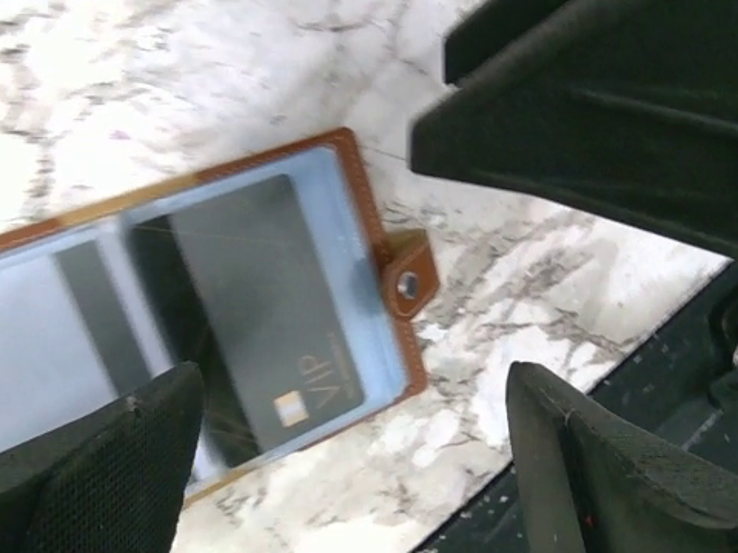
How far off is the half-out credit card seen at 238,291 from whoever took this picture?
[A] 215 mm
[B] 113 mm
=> A
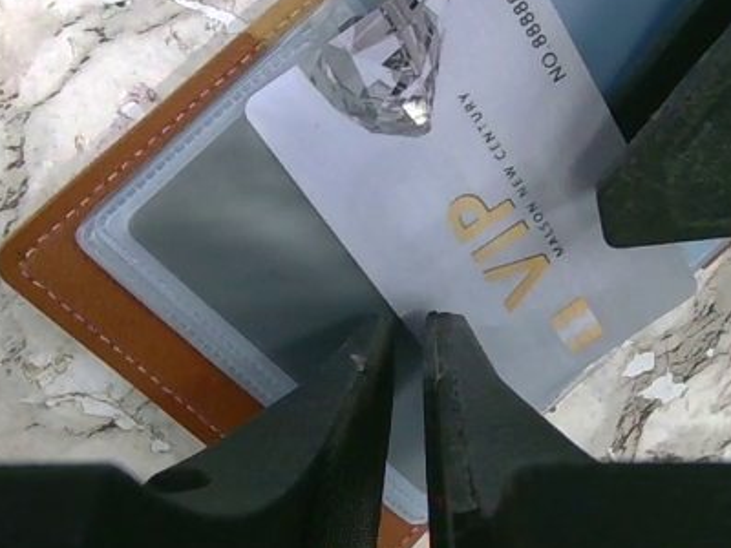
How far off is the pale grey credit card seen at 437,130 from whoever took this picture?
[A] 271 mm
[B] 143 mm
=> B
